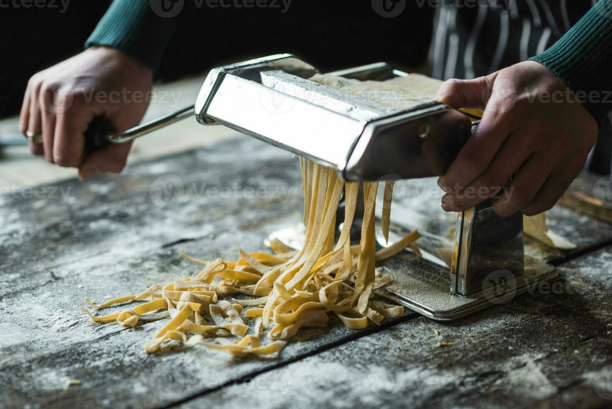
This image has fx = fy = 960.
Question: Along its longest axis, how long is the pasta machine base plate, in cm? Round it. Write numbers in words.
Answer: Eighteen centimetres

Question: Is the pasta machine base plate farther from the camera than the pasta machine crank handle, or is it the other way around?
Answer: The pasta machine crank handle

